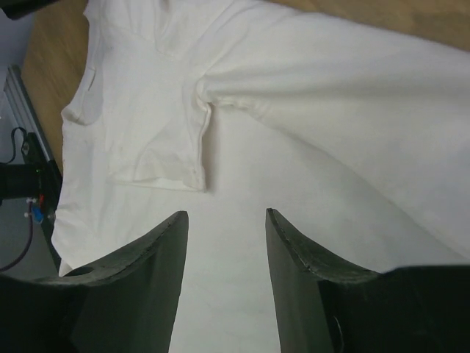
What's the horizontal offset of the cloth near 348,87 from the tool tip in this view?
right: 7.7 cm
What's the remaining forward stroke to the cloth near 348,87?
8.1 cm
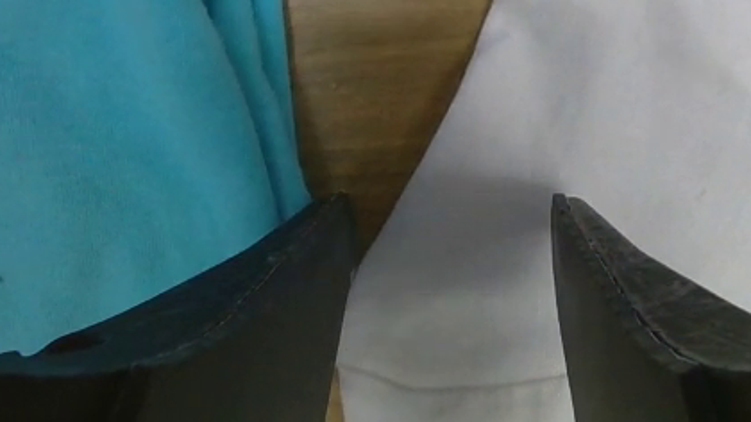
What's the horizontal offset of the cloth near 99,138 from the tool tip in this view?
left: 6.6 cm
